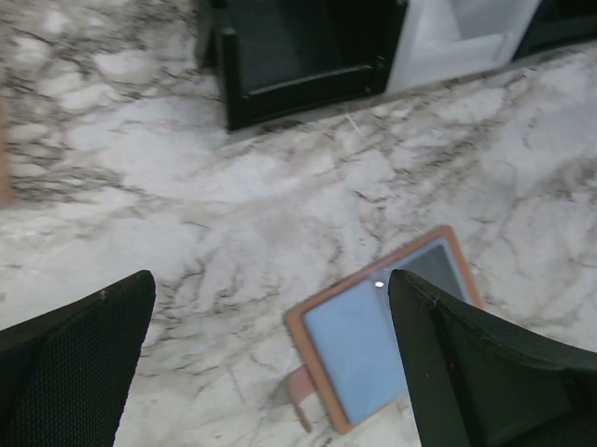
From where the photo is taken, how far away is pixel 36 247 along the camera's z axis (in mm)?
242

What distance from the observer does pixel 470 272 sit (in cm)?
34.8

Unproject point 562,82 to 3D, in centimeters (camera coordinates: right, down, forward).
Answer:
(25.6, -13.7, 39.5)

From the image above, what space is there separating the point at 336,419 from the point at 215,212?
177 millimetres

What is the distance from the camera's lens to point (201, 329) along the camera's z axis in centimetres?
27.4

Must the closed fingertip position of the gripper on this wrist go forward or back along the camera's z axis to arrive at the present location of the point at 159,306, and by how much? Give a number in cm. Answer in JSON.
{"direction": "forward", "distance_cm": 11.6}

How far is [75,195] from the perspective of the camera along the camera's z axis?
9.86 inches

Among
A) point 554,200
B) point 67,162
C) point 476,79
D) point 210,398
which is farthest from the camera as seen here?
point 554,200

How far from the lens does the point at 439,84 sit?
1.135 feet

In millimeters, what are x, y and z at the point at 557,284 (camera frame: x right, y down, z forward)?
(245, 58, 384)

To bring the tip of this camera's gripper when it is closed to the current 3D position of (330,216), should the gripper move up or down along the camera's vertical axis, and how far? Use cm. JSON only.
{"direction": "up", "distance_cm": 2.6}

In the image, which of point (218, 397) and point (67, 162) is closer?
point (67, 162)

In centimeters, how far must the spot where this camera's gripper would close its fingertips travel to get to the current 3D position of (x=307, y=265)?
15.3

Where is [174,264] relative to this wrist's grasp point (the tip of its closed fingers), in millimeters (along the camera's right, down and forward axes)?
(-73, 7, 120)

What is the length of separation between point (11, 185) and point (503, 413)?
274 millimetres

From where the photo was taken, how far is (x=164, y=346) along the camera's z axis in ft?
0.87

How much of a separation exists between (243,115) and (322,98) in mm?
56

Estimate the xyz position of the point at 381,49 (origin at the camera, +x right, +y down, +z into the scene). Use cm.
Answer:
(5.3, -11.2, 26.3)

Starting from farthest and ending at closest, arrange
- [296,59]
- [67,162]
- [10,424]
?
[296,59] → [67,162] → [10,424]

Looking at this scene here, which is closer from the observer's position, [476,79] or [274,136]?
[274,136]

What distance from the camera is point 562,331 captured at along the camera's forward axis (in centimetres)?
38.4

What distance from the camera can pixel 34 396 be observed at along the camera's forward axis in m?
0.08

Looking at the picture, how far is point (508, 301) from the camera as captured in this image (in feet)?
1.19

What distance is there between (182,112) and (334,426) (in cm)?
25.5

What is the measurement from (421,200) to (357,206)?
0.06m

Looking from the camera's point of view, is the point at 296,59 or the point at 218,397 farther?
the point at 296,59

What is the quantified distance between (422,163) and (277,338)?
0.18 m
